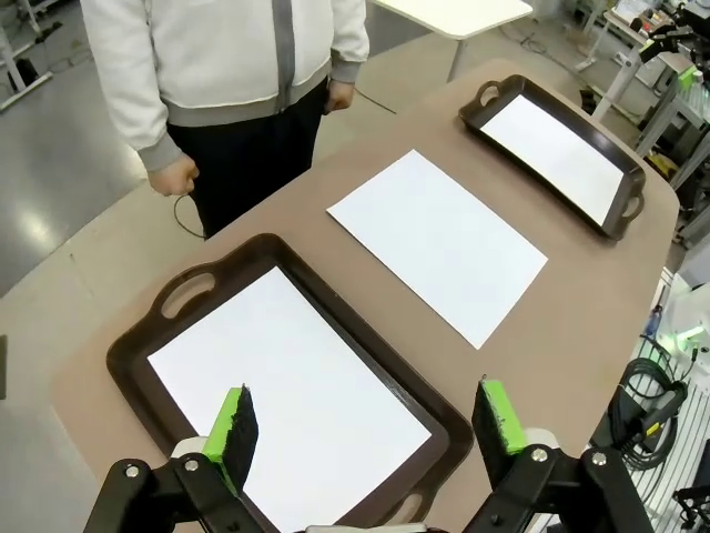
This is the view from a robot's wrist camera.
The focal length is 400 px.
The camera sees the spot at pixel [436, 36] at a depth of 2.40 meters.
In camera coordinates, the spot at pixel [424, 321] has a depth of 0.53 meters.
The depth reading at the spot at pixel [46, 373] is 1.21 meters.
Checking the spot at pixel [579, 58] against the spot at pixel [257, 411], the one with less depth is the spot at pixel [257, 411].
